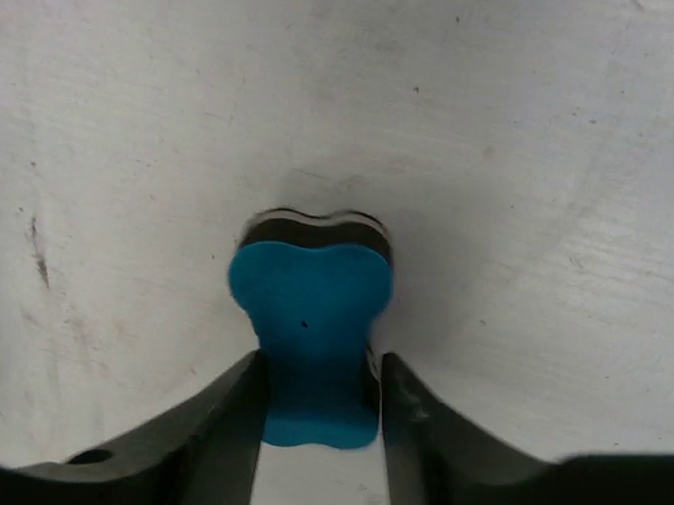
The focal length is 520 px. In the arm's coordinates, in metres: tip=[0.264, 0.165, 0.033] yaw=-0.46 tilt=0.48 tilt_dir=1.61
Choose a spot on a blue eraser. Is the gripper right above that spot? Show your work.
Blue eraser: at (308, 276)
Going straight down, the gripper lands at: (323, 362)
Gap right in the image ≈ 0.002 m
Gap up in the image ≈ 0.034 m
Image right, in the arm's axes = (cos(yaw), sin(yaw)) = (cos(-0.46), sin(-0.46)) = (0.896, -0.444)
Image up, in the arm's axes = (-sin(yaw), cos(yaw)) = (0.444, 0.896)
Move = gap right × image right + gap up × image up = 0.002 × (0.896, -0.444) + 0.034 × (0.444, 0.896) = (0.017, 0.030) m
Goal = tip + move = (0.264, 0.165) + (0.017, 0.030) = (0.281, 0.195) m
Distance to move = √(0.017² + 0.030²) = 0.034 m
Lined up (within 0.02 m)? 0.034 ≥ 0.02, so no
